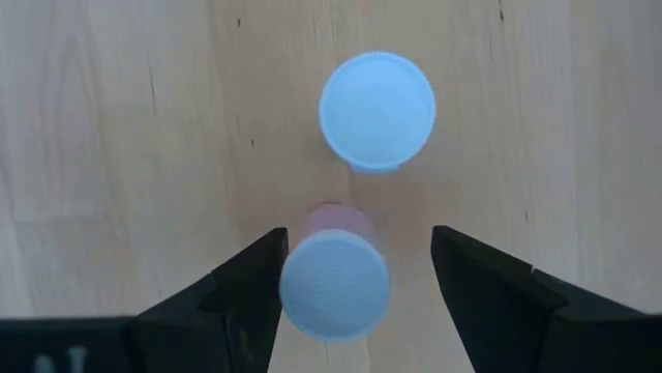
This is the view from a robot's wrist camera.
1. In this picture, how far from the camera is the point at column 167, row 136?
137 mm
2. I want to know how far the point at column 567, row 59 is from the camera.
132 mm
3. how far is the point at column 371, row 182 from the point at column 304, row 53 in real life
59 mm
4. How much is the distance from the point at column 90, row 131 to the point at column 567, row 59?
197 mm
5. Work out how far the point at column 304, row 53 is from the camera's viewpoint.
133 mm
